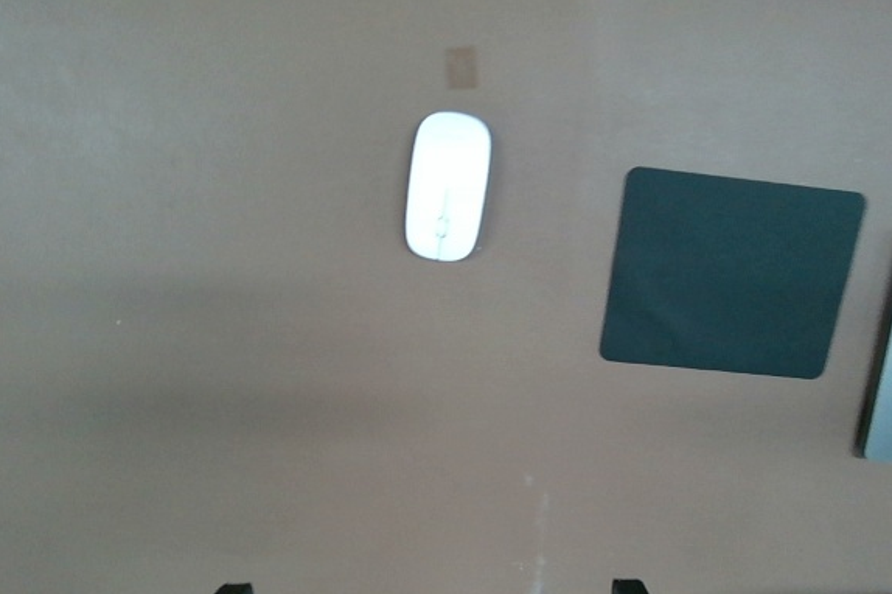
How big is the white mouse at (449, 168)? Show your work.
True size ≈ 11.5 cm
Edges: (439, 260), (456, 112)
Size in pixels = sqrt((456 - 439)^2 + (260 - 112)^2) = 149 px
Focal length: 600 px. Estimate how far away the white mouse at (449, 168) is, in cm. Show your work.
Depth = focal length * true size / size in pixels = 600 * 11.5 / 149 = 46.3 cm
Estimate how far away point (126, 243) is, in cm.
48.5
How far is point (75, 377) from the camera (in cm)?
51.2
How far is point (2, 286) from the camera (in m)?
0.489
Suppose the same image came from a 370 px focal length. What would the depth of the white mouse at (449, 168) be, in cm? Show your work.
Depth = focal length * true size / size in pixels = 370 * 11.5 / 149 = 28.6 cm
